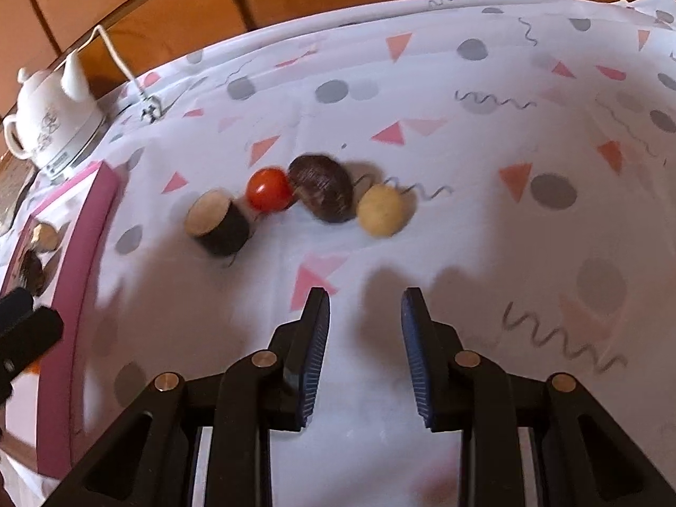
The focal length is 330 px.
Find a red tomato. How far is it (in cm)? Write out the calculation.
Location: (270, 192)
Endpoints: (259, 170), (277, 210)
Apparent span = sqrt((277 - 259)^2 + (210 - 170)^2) = 44 px
Actual span ≈ 2.8 cm
Depth = focal length * actual span / apparent span = 330 * 2.8 / 44 = 21.0 cm
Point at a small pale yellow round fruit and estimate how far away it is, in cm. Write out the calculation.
Location: (382, 213)
Endpoints: (364, 194), (399, 229)
Apparent span = sqrt((399 - 364)^2 + (229 - 194)^2) = 49 px
Actual span ≈ 2.6 cm
Depth = focal length * actual span / apparent span = 330 * 2.6 / 49 = 17.5 cm
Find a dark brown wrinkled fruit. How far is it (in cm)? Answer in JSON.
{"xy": [323, 185], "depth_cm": 16.9}
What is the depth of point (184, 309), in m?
0.166
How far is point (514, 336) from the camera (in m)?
0.128
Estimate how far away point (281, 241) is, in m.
0.188
